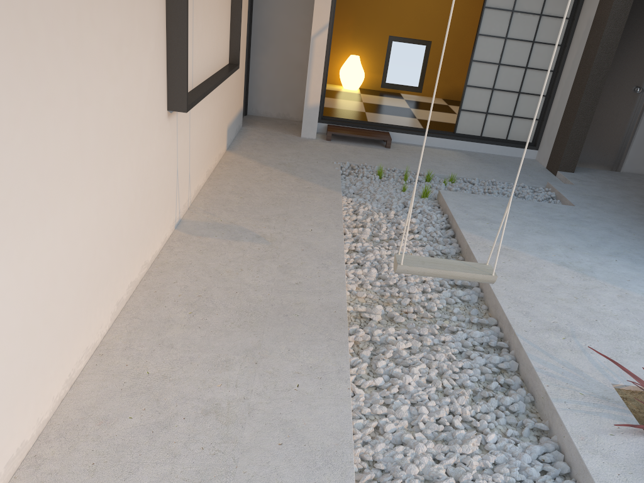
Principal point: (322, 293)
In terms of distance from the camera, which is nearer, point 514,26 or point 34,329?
point 34,329

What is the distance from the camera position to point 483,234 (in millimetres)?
3917

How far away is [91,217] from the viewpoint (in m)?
2.12

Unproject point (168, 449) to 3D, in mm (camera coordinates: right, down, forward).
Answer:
(-526, 531, 1899)

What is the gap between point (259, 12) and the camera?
6.16m

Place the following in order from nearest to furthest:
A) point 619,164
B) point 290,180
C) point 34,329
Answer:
point 34,329
point 290,180
point 619,164

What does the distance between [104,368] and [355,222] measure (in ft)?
7.60

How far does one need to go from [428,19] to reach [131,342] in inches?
302

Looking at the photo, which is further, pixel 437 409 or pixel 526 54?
pixel 526 54

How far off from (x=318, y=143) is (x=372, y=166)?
2.81ft

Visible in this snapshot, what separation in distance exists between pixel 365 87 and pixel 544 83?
22.9 ft

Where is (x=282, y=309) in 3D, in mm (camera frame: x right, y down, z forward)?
(-198, 76, 2804)

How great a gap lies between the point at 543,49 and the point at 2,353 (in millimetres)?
6162

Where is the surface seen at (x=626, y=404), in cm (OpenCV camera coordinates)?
(131, 48, 239)

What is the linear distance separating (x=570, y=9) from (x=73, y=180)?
578 centimetres

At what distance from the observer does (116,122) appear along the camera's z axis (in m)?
2.28

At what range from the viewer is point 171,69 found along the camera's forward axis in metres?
2.92

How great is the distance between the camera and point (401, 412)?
7.39 ft

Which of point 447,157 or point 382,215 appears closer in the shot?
point 382,215

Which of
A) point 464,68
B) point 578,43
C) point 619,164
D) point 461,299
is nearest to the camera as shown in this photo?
point 461,299

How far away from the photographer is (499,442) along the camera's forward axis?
7.08 feet

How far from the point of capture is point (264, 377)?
230 centimetres

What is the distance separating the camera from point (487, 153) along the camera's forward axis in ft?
21.0
